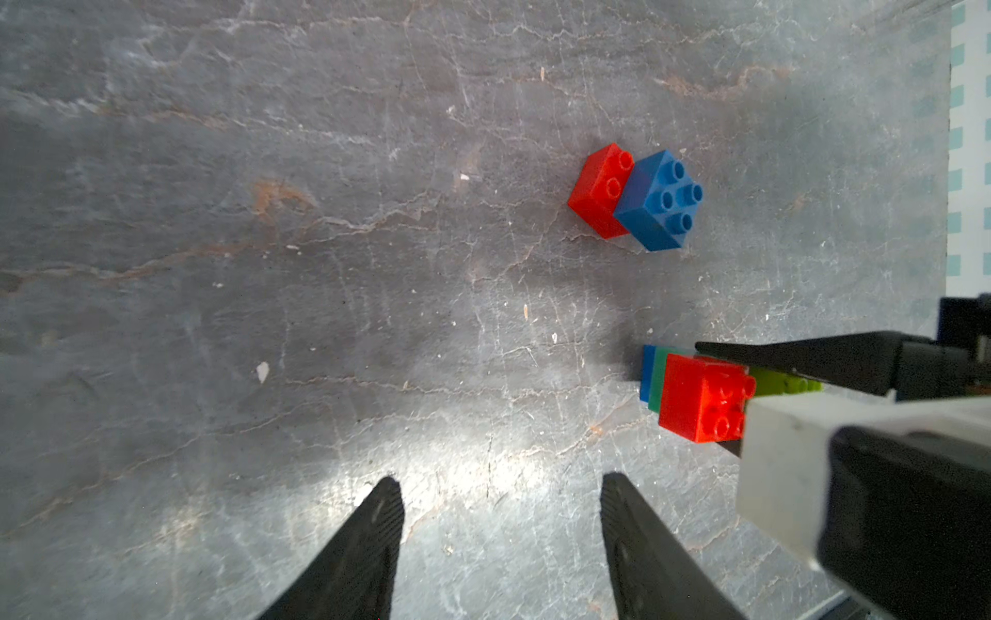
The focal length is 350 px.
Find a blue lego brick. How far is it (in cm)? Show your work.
Location: (662, 195)
Opposite edges: (625, 186), (694, 217)
Span in pixels = √((694 - 625)² + (217 - 186)²) = 76 px
True span ≈ 3.5 cm
Distance = focal length · true span / span in pixels = 350 · 3.5 / 76 = 16.1 cm
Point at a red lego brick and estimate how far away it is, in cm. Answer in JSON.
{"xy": [596, 192], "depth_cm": 16.9}
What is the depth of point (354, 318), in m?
0.136
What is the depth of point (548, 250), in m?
0.178
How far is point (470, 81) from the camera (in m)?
0.159
